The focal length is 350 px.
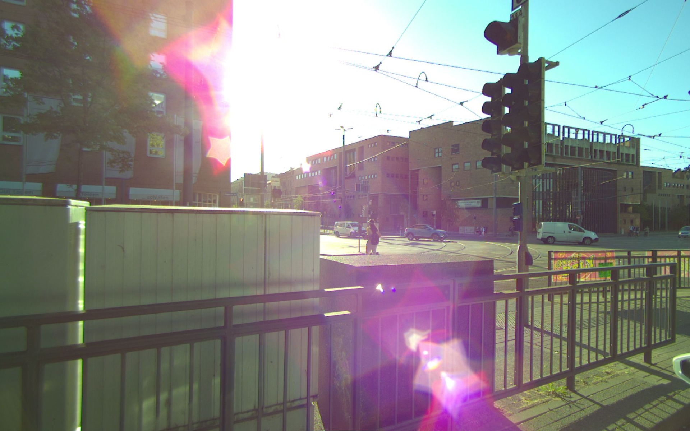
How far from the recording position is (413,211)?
68.8m

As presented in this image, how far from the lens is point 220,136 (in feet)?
89.7

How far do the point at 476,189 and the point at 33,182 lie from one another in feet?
200

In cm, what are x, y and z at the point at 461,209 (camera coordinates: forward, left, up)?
(6718, -2165, 159)

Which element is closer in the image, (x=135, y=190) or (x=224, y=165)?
(x=135, y=190)

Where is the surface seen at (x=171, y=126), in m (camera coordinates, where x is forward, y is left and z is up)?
(12.85, 6.40, 3.20)

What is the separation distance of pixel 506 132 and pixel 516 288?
16.8 feet

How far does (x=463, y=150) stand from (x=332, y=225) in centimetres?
3483

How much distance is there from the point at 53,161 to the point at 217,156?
32.6 feet

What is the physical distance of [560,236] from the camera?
99.5ft

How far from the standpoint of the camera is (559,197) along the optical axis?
6505cm

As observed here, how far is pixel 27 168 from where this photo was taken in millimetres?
18223

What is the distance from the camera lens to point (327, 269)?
37.3 feet

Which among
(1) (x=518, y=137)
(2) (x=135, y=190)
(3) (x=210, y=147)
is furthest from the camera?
(3) (x=210, y=147)

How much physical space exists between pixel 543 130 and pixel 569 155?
78997mm

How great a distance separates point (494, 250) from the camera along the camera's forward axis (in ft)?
64.2

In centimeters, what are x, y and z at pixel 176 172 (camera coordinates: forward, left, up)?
(2162, 1046, 265)

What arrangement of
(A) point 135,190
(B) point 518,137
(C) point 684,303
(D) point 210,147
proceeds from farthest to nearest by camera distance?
(D) point 210,147
(A) point 135,190
(C) point 684,303
(B) point 518,137

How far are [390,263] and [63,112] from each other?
43.0ft

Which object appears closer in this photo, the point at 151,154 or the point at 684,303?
the point at 684,303

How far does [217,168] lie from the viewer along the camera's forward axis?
27222 mm

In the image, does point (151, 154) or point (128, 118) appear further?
point (151, 154)

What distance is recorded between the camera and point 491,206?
5577 centimetres
